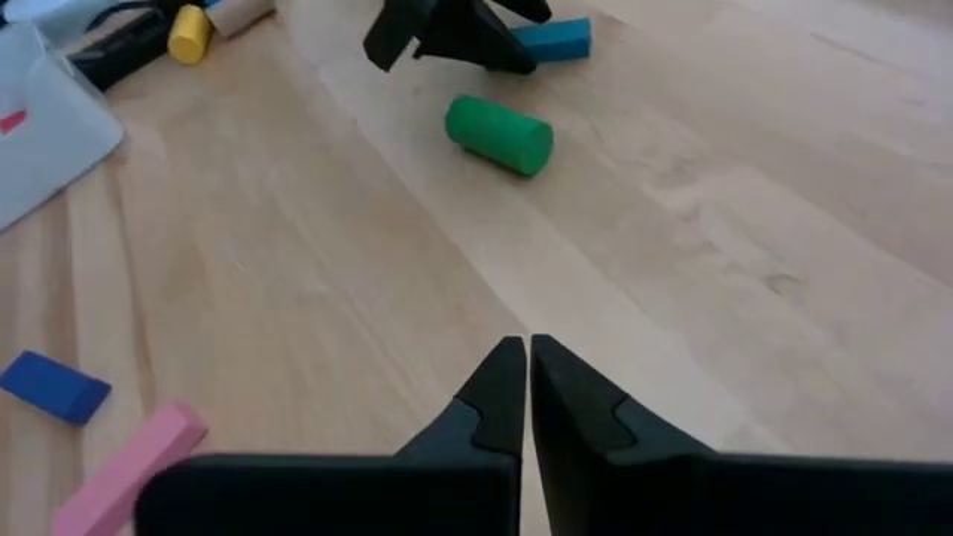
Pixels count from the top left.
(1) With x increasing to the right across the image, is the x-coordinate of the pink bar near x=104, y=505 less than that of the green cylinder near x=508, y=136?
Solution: Yes
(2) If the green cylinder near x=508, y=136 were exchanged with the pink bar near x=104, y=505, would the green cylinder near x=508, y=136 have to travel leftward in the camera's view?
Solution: Yes
